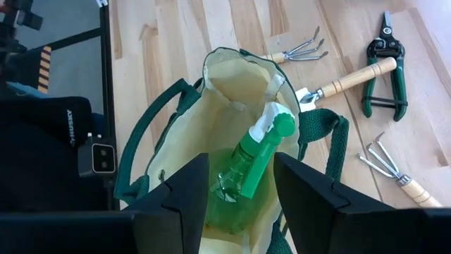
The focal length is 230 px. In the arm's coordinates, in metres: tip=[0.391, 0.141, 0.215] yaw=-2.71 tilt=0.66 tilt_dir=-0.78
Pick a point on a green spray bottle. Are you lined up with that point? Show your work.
Green spray bottle: pixel (257, 159)
Where the gripper would land if it went straight down: (263, 172)
Gap right in the picture ≈ -0.004 m
Gap up in the picture ≈ 0.011 m
Picture right, in the arm's axes = (cos(yaw), sin(yaw)) = (cos(-2.71), sin(-2.71)) = (-0.908, -0.418)
Picture up, in the arm's axes = (-sin(yaw), cos(yaw)) = (0.418, -0.908)
Move = gap right × picture right + gap up × picture up = -0.004 × (-0.908, -0.418) + 0.011 × (0.418, -0.908) = (0.008, -0.008) m
New position = tip + move = (0.391, 0.141) + (0.008, -0.008) = (0.399, 0.133) m
Distance to move = √(0.008² + (-0.008)²) = 0.011 m
Lined up (within 0.02 m)? 0.011 < 0.02, so yes
